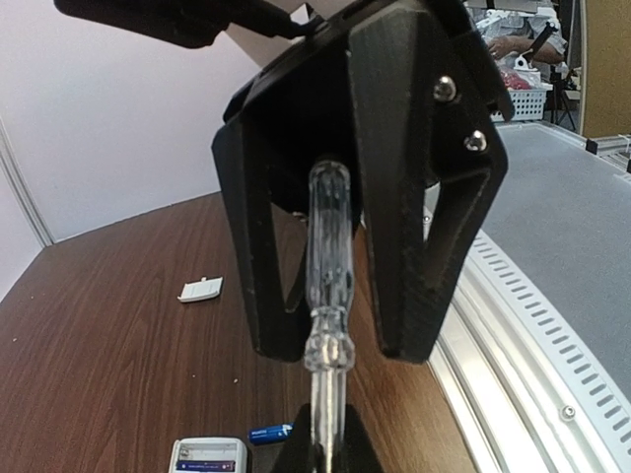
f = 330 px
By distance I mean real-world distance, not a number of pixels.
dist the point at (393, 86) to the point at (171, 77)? 62.6 centimetres
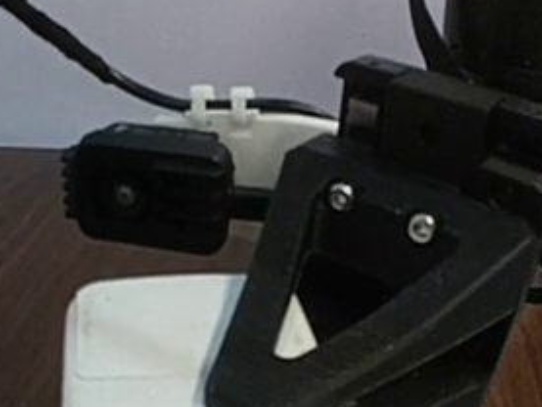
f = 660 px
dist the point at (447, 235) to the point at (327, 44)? 54.6 centimetres
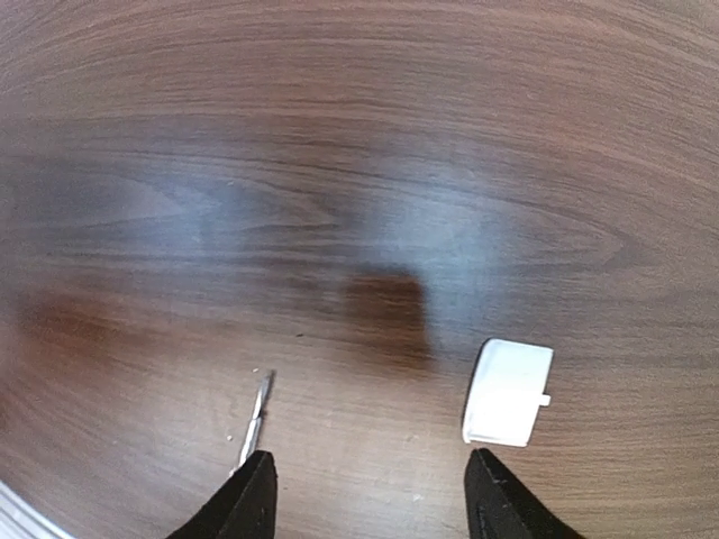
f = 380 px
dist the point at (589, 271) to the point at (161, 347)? 22.2 centimetres
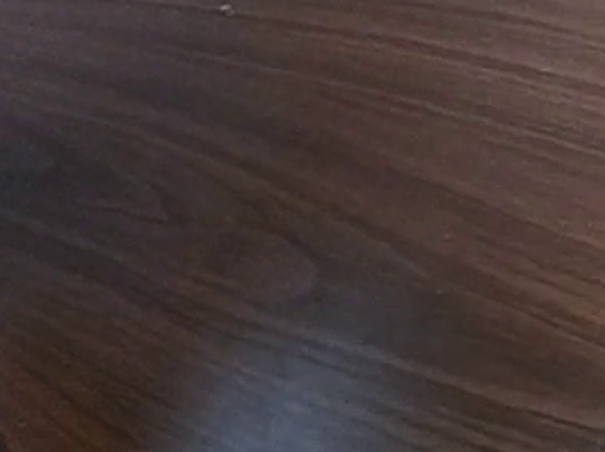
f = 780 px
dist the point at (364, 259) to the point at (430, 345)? 5.0 centimetres
